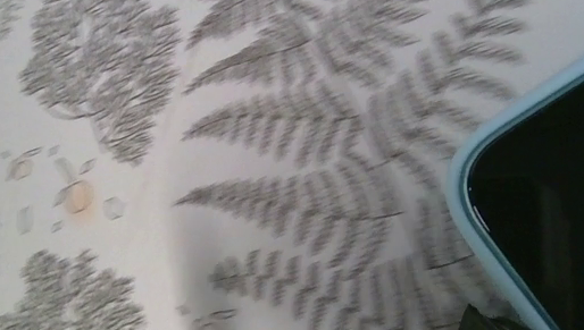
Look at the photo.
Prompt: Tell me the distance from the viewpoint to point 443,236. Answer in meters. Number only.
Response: 0.107

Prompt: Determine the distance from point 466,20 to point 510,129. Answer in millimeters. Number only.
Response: 27

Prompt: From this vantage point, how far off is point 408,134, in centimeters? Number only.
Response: 11.2

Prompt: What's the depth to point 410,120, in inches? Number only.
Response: 4.4

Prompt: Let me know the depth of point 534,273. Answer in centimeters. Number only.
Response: 9.6

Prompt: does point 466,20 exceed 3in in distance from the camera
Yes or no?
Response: yes

